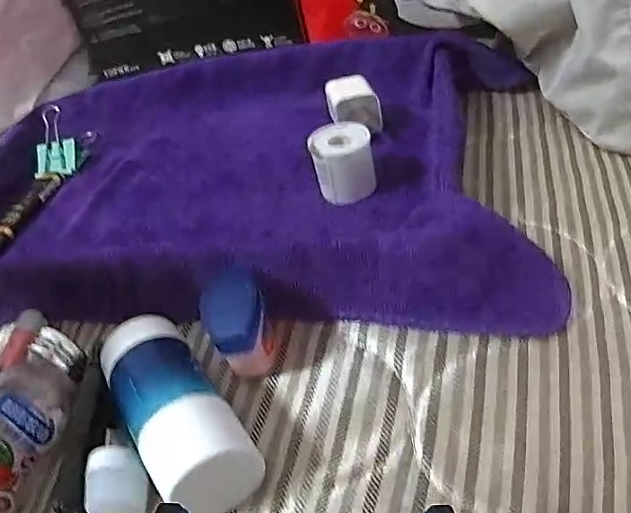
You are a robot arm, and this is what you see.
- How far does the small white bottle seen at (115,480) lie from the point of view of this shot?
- About 17.0 cm.
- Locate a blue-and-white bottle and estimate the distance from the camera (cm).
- (178,417), 16.5 cm
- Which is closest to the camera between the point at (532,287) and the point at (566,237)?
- The point at (532,287) is closest.
